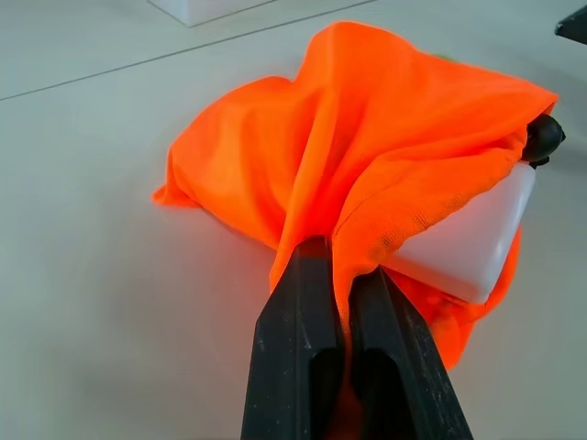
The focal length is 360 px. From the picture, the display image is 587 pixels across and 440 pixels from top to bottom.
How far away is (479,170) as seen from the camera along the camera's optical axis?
0.089 metres

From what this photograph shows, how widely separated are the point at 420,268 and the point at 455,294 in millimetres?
13

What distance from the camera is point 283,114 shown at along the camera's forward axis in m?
0.117

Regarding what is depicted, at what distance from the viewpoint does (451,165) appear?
0.090m

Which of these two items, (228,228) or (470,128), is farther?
(228,228)

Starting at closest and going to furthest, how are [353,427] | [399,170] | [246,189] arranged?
[353,427]
[399,170]
[246,189]

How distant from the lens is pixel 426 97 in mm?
113

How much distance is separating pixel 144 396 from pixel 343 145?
9.5 cm

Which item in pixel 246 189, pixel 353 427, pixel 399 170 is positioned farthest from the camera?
pixel 246 189

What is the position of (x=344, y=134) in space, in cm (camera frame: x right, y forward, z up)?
(1.5, 10.5, 2.5)

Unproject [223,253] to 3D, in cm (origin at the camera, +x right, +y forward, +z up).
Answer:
(-2.8, 14.3, -1.3)

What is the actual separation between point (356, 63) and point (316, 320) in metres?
0.092

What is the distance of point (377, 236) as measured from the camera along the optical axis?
0.230 feet

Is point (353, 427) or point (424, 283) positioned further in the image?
point (424, 283)

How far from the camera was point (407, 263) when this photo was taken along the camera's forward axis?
3.86 inches

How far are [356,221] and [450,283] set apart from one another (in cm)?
4.2

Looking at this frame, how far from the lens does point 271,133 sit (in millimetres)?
118

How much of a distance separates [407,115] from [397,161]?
0.024 meters

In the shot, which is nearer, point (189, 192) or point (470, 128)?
point (470, 128)

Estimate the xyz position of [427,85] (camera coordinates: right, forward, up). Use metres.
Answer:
(0.044, 0.118, 0.045)

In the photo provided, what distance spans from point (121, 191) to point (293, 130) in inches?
3.43

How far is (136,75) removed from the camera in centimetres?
21.0

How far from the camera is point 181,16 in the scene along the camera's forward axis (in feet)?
0.831
